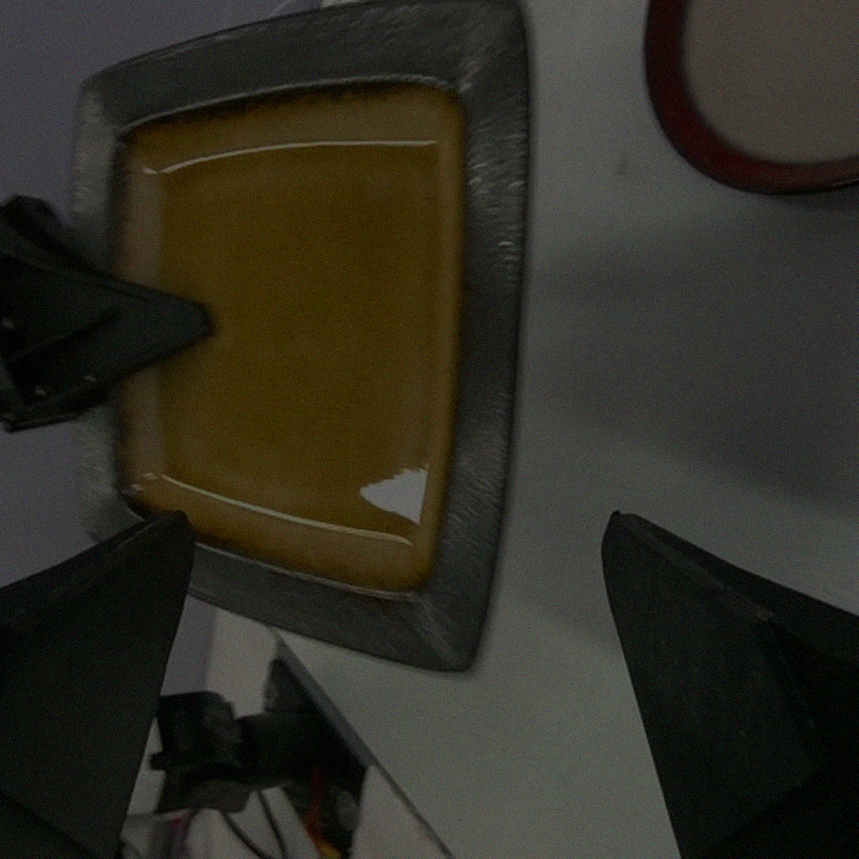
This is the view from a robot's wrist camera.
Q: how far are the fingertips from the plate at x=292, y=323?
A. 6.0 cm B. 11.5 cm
B. 11.5 cm
